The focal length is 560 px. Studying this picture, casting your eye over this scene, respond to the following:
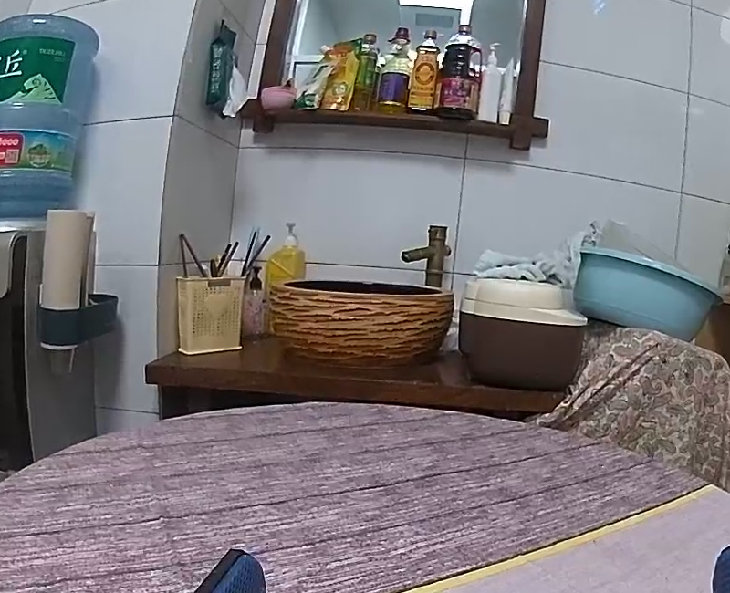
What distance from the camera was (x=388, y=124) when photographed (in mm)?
1360

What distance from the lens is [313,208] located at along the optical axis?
4.704 feet

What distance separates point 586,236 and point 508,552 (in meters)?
0.860

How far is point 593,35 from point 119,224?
1.247 metres

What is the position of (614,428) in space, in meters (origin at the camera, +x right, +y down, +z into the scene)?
(0.445, 0.232, 0.914)

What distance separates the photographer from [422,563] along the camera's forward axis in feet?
1.235

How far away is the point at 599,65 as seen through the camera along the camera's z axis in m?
1.324

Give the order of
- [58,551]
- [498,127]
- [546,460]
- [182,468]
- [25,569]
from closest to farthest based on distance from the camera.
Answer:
[25,569] → [58,551] → [182,468] → [546,460] → [498,127]

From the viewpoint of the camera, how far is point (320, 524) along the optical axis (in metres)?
0.435

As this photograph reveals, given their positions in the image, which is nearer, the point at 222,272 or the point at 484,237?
the point at 222,272

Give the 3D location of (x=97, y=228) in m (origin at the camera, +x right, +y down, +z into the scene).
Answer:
(-0.565, -0.158, 1.078)

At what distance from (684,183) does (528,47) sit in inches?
21.88

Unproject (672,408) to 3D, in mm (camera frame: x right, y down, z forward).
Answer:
(560, 196, 904)

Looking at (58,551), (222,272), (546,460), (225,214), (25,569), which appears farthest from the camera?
(225,214)

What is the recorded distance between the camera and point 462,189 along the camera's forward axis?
1.390 m

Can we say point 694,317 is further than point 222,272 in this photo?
No

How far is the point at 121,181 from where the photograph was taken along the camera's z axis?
1.065 meters

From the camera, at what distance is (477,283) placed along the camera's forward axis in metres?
0.971

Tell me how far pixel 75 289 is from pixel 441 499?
28.84 inches

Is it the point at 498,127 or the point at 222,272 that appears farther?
the point at 498,127

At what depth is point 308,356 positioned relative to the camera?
42.21 inches

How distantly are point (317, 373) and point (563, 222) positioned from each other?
765mm

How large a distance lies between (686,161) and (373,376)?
1.038m
